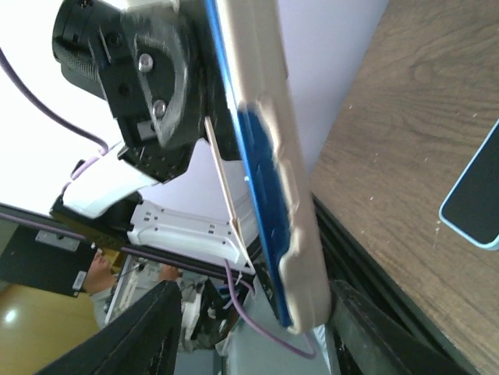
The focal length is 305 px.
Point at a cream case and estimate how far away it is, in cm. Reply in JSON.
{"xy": [273, 116], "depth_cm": 6.2}
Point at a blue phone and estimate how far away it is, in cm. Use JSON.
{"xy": [261, 184], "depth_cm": 6.7}
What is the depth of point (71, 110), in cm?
69.3
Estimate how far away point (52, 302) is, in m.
3.28
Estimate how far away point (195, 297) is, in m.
1.52
